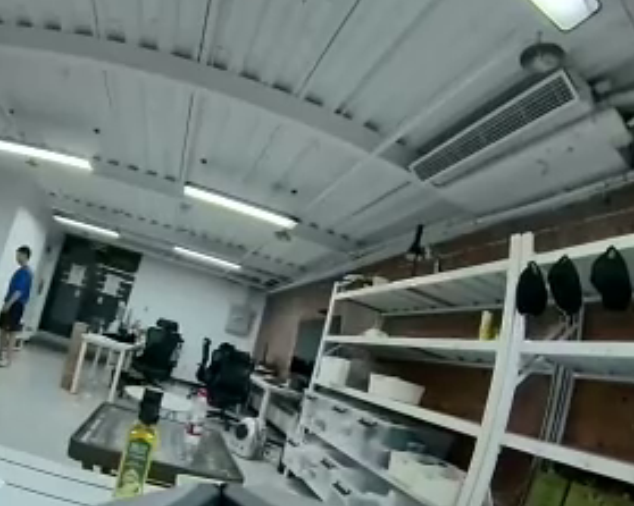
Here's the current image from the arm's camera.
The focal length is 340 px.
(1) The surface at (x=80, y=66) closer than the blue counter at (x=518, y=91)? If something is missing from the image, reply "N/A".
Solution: N/A
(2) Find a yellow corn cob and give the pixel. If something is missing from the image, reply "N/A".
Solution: N/A
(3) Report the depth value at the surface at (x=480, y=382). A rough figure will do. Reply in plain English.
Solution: Roughly 8 feet from the viewpoint.
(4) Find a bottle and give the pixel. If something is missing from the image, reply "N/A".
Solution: (x=137, y=448)
